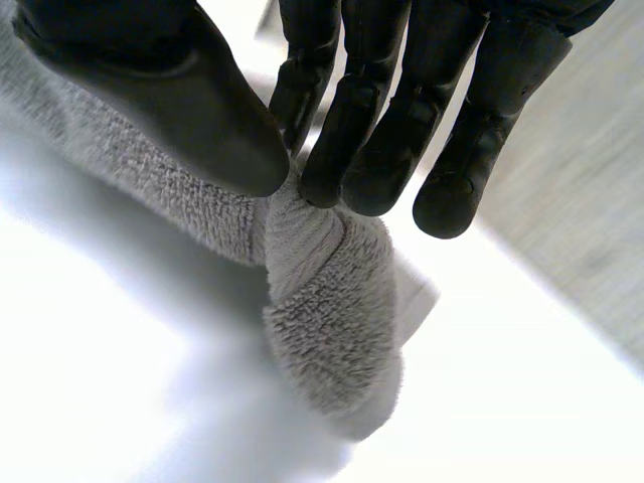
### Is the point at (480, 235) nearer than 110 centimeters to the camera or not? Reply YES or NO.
YES

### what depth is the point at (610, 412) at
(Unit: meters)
Close to 0.377 meters.

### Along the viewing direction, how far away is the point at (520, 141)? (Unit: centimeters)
Depth: 54.9 centimeters.

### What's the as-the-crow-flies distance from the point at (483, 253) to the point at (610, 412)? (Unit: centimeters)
22.8 centimeters

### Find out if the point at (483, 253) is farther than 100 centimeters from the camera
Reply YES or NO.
NO

